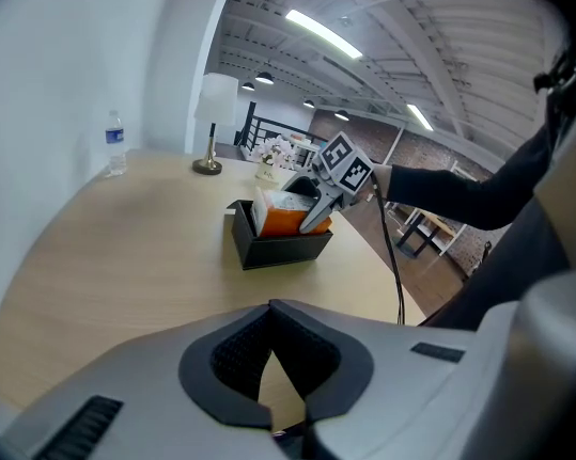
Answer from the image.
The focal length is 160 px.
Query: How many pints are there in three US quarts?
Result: There are six pints in three US quarts.
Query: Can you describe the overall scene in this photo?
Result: A light wooden table in a large indoor space holds a lamp, a bottle, some flowers and a dark open box. A person in dark sleeves is using a gripper with black-and-white markers on an orange and white item at the box. Behind the table there are brick walls and a white ceiling with bright lights.
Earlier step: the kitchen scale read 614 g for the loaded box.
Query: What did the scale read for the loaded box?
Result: The scale read 614 g for the loaded box.
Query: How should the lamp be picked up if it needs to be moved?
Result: Upright, by its stem or base
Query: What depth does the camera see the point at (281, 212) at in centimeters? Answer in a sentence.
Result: From where the picture was taken, the point at (281, 212) is about 28.3 centimeters away.
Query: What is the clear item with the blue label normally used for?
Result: Holding drinking water
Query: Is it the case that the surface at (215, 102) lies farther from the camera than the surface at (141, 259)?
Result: Yes.
